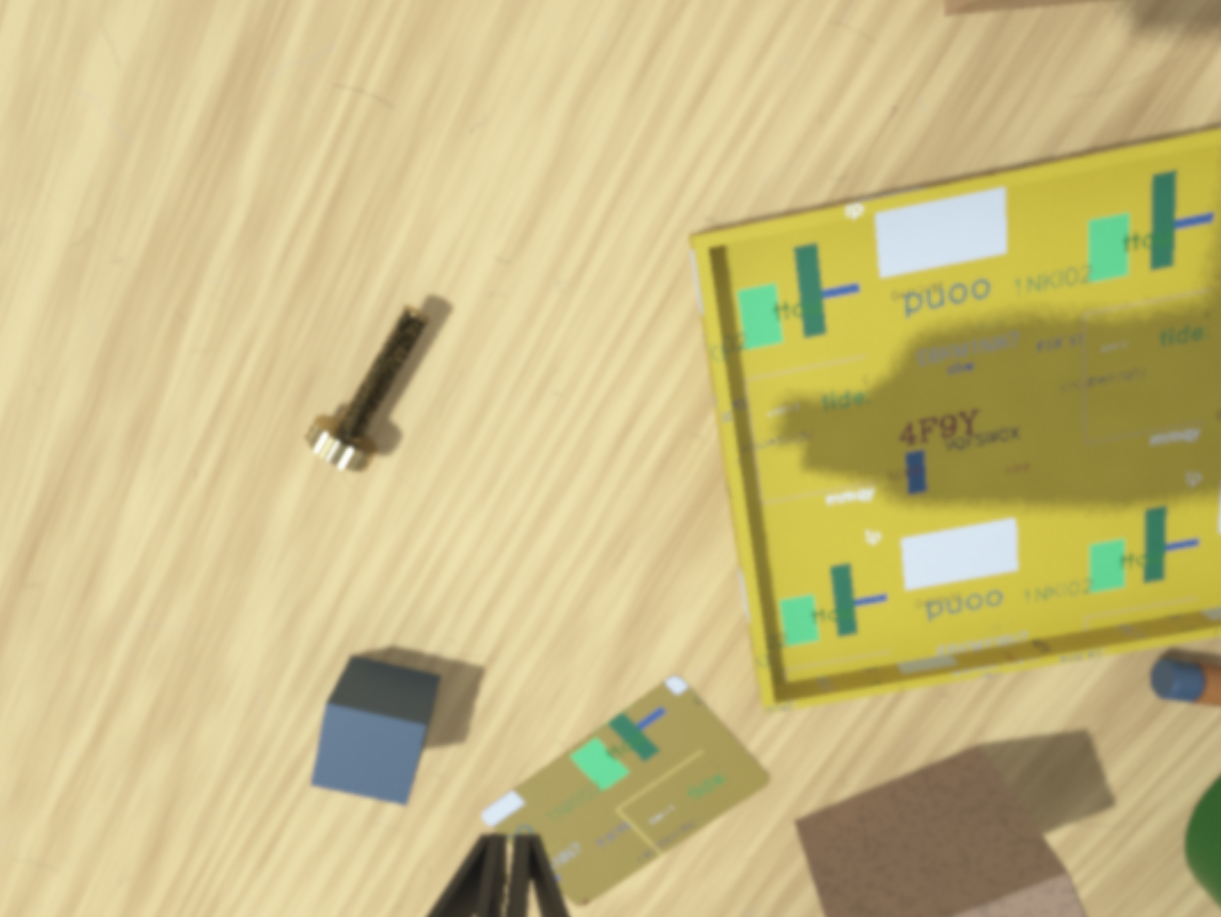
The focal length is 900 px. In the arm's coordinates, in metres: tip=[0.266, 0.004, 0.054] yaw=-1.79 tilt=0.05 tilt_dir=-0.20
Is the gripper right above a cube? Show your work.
Cube: at (376, 730)
Spot straight below the gripper: (552, 518)
Offset right in the image ≈ -0.050 m
Offset up in the image ≈ -0.056 m
Image right, in the arm's axes = (cos(yaw), sin(yaw)) = (cos(-1.79), sin(-1.79)) = (-0.217, -0.976)
Image up, in the arm's axes = (-sin(yaw), cos(yaw)) = (0.976, -0.217)
Move = offset right * image right + offset up * image up = -0.050 * (-0.217, -0.976) + (-0.056) * (0.976, -0.217) = (-0.044, 0.061) m
Goal = tip + move = (0.266, 0.004) + (-0.044, 0.061) = (0.222, 0.065) m
Length of the move = sqrt((-0.044)^2 + 0.061^2) = 0.075 m
Lined up (within 0.02 m)? 0.075 >= 0.02, so no
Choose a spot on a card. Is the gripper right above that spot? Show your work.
Card: at (632, 790)
Spot straight below the gripper: (552, 518)
Offset right in the image ≈ 0.028 m
Offset up in the image ≈ -0.096 m
Image right, in the arm's axes = (cos(yaw), sin(yaw)) = (cos(-1.79), sin(-1.79)) = (-0.217, -0.976)
Image up, in the arm's axes = (-sin(yaw), cos(yaw)) = (0.976, -0.217)
Move = offset right * image right + offset up * image up = 0.028 * (-0.217, -0.976) + (-0.096) * (0.976, -0.217) = (-0.100, -0.006) m
Goal = tip + move = (0.266, 0.004) + (-0.100, -0.006) = (0.166, -0.002) m
Length of the move = sqrt((-0.100)^2 + (-0.006)^2) = 0.100 m
Lined up (within 0.02 m)? 0.100 >= 0.02, so no
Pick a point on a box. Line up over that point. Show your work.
Box: at (943, 892)
Spot straight below the gripper: (552, 518)
Offset right in the image ≈ 0.115 m
Offset up in the image ≈ -0.091 m
Image right, in the arm's axes = (cos(yaw), sin(yaw)) = (cos(-1.79), sin(-1.79)) = (-0.217, -0.976)
Image up, in the arm's axes = (-sin(yaw), cos(yaw)) = (0.976, -0.217)
Move = offset right * image right + offset up * image up = 0.115 * (-0.217, -0.976) + (-0.091) * (0.976, -0.217) = (-0.114, -0.092) m
Goal = tip + move = (0.266, 0.004) + (-0.114, -0.092) = (0.152, -0.088) m
Length of the move = sqrt((-0.114)^2 + (-0.092)^2) = 0.146 m
Lined up already (within 0.02 m)? 0.146 >= 0.02, so no
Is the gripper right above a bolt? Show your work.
Bolt: at (382, 376)
Spot straight below the gripper: (552, 518)
Offset right in the image ≈ -0.046 m
Offset up in the image ≈ 0.045 m
Image right, in the arm's axes = (cos(yaw), sin(yaw)) = (cos(-1.79), sin(-1.79)) = (-0.217, -0.976)
Image up, in the arm's axes = (-sin(yaw), cos(yaw)) = (0.976, -0.217)
Move = offset right * image right + offset up * image up = -0.046 * (-0.217, -0.976) + 0.045 * (0.976, -0.217) = (0.054, 0.035) m
Goal = tip + move = (0.266, 0.004) + (0.054, 0.035) = (0.320, 0.039) m
Length of the move = sqrt(0.054^2 + 0.035^2) = 0.064 m
Lined up (within 0.02 m)? 0.064 >= 0.02, so no
